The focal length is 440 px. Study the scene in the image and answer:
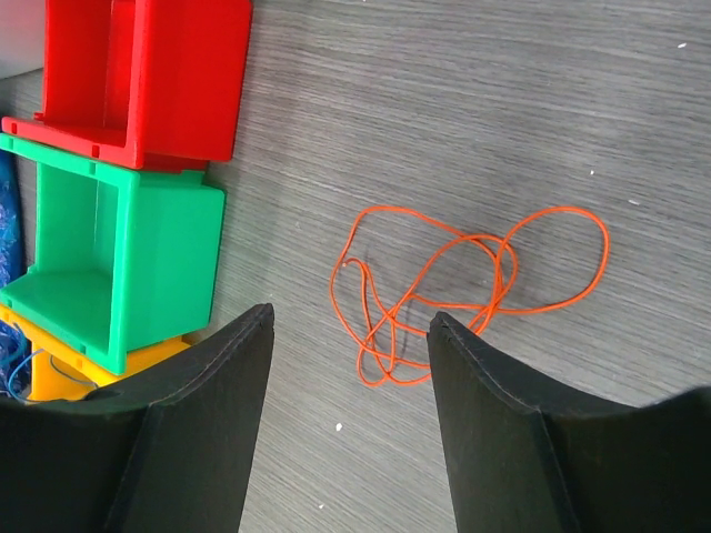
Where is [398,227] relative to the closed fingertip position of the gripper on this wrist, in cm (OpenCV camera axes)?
(2.6, -4.0, 9.3)

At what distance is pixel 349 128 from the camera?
0.822 ft

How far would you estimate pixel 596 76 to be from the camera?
7.48 inches

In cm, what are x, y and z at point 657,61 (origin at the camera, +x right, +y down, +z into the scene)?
(12.5, -8.5, 17.9)

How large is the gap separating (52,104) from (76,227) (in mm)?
96

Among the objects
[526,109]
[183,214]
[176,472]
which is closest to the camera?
[176,472]

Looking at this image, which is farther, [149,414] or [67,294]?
[67,294]

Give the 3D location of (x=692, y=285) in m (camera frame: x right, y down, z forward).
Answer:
(0.142, 0.008, 0.182)

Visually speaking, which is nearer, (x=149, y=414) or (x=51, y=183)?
(x=149, y=414)

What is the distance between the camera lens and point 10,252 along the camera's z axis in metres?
0.43

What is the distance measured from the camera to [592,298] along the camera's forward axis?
200 mm

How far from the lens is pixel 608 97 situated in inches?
7.42

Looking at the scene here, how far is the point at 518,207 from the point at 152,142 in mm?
194

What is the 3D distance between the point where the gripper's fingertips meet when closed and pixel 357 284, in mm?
110

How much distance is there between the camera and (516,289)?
216mm

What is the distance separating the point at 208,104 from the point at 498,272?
194 mm

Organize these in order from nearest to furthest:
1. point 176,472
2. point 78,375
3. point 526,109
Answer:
point 176,472 < point 526,109 < point 78,375

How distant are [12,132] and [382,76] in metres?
0.24

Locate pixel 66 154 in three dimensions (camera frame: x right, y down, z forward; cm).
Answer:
(-16.9, -6.5, 25.0)

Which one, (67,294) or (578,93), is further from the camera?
(67,294)

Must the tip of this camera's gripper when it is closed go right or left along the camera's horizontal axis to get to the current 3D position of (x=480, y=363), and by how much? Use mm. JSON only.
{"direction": "right", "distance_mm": 30}

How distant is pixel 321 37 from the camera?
0.25 metres

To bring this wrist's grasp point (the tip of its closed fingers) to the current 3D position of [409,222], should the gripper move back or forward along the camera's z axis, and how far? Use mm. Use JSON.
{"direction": "forward", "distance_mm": 90}

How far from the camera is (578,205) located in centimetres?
19.9

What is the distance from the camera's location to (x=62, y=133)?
0.25 metres

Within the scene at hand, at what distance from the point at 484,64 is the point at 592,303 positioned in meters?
0.12

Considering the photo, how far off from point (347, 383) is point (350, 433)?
0.03m
